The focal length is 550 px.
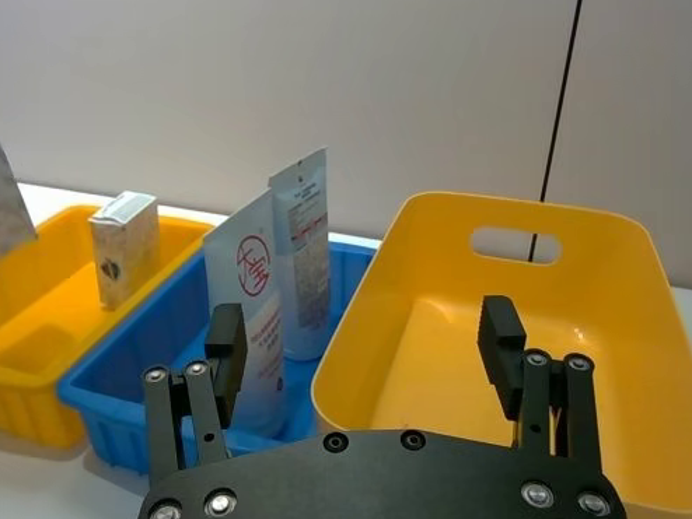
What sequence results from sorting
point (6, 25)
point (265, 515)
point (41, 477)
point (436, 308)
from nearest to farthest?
point (265, 515) → point (41, 477) → point (436, 308) → point (6, 25)

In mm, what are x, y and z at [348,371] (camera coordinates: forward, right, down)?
(330, 1, 67)

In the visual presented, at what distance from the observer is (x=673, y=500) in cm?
26.1

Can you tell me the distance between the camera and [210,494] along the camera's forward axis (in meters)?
0.115

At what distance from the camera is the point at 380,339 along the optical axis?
1.358 ft

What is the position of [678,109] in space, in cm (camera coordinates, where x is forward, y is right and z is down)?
(50.4, 30.7, -13.8)

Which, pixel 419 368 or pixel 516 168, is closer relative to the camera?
pixel 419 368

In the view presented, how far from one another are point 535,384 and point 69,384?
293 millimetres

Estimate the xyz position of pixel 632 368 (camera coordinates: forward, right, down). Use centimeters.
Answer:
(37.9, 19.7, 7.5)

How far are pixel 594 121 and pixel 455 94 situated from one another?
136mm

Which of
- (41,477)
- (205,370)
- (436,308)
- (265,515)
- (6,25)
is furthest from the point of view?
(6,25)

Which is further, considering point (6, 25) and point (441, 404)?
point (6, 25)

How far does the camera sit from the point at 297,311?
1.395 ft

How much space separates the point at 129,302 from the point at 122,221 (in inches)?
2.89

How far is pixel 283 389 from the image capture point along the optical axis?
1.255 feet

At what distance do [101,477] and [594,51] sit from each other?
53.5 cm

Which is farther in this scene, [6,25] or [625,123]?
[6,25]

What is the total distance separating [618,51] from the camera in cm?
49.5

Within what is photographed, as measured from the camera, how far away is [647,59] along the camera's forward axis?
1.611 ft

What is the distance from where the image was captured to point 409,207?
1.464ft

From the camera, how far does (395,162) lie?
0.612 meters

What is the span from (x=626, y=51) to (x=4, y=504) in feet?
1.977

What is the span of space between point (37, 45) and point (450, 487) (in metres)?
0.757
